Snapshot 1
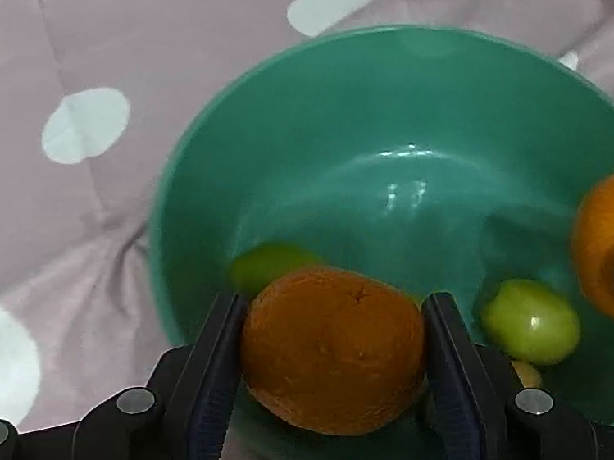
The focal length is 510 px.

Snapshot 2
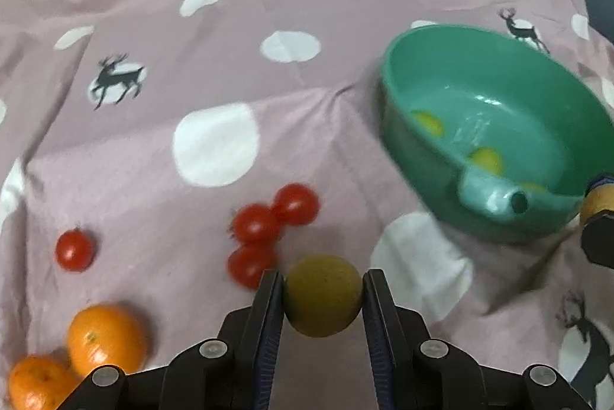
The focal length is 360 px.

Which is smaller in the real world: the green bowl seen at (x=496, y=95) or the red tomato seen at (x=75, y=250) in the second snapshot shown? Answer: red tomato
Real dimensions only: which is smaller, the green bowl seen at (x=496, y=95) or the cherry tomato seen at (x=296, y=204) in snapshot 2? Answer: cherry tomato
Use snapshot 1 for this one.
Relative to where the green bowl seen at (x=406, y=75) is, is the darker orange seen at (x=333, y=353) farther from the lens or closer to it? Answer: closer
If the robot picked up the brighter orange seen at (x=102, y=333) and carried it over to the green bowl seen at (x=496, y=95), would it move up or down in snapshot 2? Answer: up
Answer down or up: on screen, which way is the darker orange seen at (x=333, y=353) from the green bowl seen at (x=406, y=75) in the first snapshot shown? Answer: down
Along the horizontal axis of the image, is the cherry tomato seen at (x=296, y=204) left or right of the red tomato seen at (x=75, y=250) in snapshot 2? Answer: right
